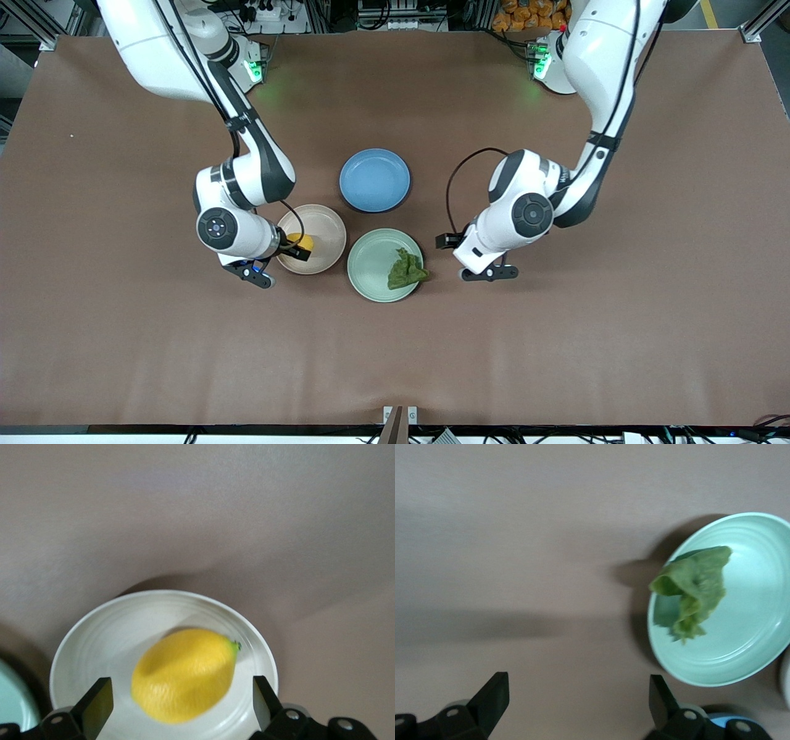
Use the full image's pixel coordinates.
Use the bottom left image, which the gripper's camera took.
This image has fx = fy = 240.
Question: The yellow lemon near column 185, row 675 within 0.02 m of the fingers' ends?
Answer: Yep

